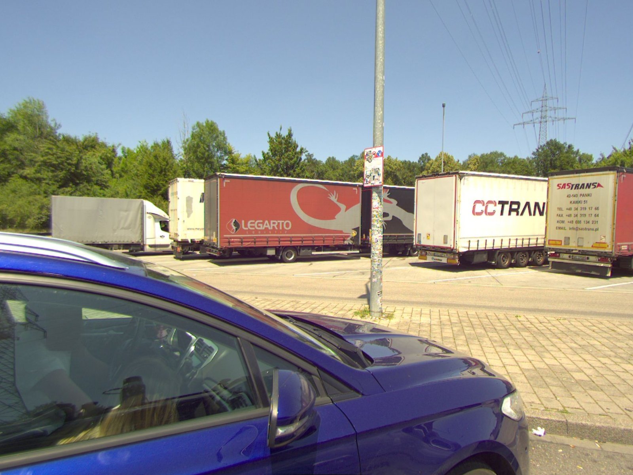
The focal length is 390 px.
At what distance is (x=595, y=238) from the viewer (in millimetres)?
14529

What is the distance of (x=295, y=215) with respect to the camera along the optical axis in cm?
1926

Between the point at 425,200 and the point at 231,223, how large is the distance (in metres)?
8.73

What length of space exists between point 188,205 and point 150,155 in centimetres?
2141

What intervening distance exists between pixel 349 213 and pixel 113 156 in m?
34.5

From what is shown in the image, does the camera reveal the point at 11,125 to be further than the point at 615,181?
Yes

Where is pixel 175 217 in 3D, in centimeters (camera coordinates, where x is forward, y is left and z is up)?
(1977, 710, 99)

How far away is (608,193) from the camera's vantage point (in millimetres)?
13819

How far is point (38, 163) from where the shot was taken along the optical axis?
122ft

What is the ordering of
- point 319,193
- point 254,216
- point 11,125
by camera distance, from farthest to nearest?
1. point 11,125
2. point 319,193
3. point 254,216

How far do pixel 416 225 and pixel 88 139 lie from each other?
4224cm

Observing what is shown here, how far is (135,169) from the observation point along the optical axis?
135ft

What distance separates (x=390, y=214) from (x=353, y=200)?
2.71 metres

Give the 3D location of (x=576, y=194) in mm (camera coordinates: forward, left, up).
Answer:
(14976, -10152, 1592)

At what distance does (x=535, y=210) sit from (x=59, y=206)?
944 inches

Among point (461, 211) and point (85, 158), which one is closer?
point (461, 211)

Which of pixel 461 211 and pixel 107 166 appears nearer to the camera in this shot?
pixel 461 211

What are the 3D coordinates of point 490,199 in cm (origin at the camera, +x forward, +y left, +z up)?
(1673, -756, 159)

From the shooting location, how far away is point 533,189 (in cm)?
1813

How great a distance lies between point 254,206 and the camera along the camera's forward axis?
18201mm

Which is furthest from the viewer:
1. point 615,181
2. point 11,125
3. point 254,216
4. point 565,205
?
point 11,125

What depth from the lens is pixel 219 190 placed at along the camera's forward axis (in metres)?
17.4

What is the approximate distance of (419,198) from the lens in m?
17.4
